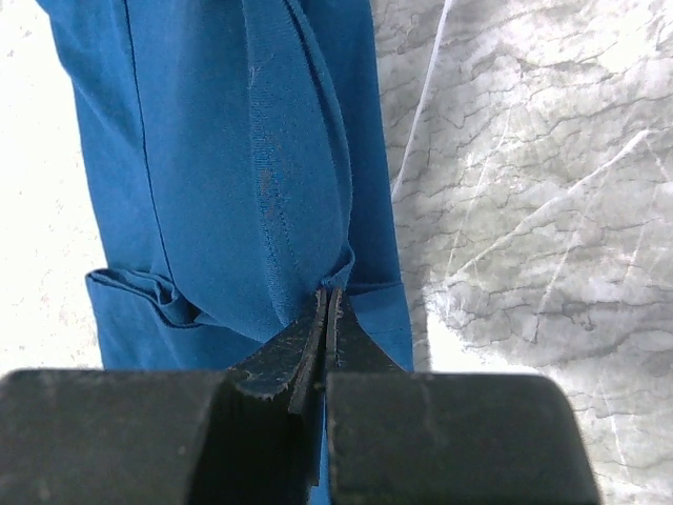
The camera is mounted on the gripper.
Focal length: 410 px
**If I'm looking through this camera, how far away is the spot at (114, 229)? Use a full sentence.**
The spot at (114, 229) is at a depth of 26.7 centimetres.

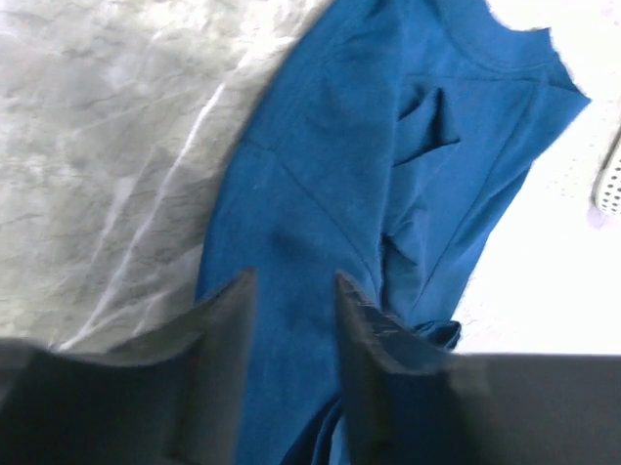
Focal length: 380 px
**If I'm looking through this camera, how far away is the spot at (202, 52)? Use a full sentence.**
The spot at (202, 52) is at a depth of 13.8 centimetres.

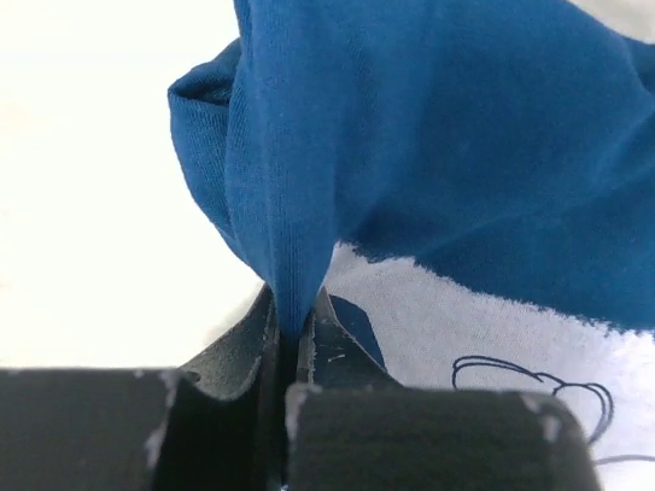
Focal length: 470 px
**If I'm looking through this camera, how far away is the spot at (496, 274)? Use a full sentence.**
The spot at (496, 274) is at a depth of 16.3 centimetres.

